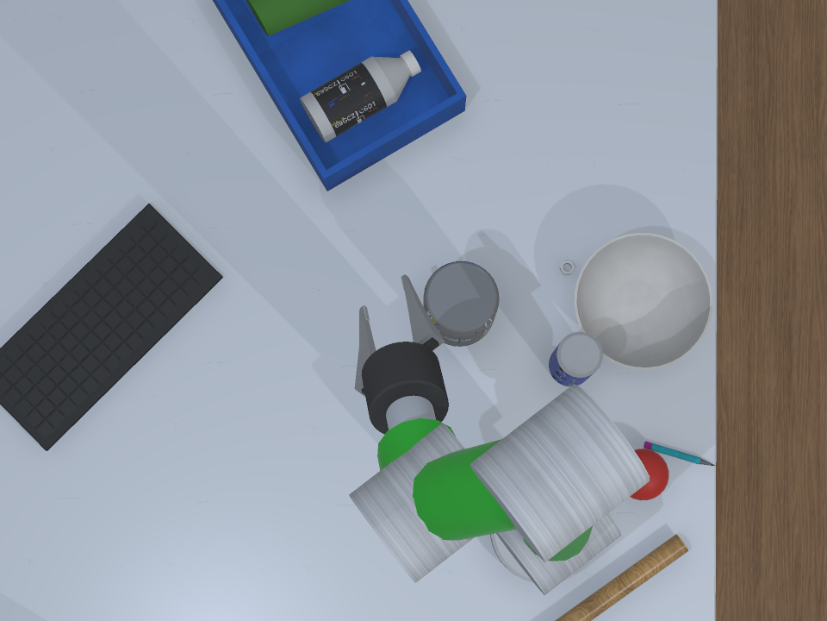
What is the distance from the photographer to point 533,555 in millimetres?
1797

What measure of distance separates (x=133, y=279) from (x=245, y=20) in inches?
14.06

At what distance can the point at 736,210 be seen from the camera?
9.573 ft

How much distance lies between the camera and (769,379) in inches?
113.38

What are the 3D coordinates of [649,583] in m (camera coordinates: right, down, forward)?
(0.284, 0.329, 2.024)

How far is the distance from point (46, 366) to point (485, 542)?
575 millimetres

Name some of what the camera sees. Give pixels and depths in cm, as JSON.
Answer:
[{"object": "pen", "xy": [675, 454], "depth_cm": 203.5}, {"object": "bowl", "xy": [643, 300], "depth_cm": 206.4}]

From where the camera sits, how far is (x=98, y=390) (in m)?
2.043

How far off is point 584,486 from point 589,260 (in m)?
0.730

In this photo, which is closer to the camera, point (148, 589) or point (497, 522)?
point (497, 522)

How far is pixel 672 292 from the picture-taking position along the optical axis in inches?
81.15

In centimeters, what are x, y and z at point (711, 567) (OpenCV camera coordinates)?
(36.1, 31.0, 202.6)

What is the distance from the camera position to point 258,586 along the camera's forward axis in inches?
79.77

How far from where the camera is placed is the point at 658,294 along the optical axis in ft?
6.775

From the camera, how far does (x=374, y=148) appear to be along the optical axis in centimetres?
201.7

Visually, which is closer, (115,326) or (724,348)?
(115,326)

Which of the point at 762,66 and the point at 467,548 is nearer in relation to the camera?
the point at 467,548

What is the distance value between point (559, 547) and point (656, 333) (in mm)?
761
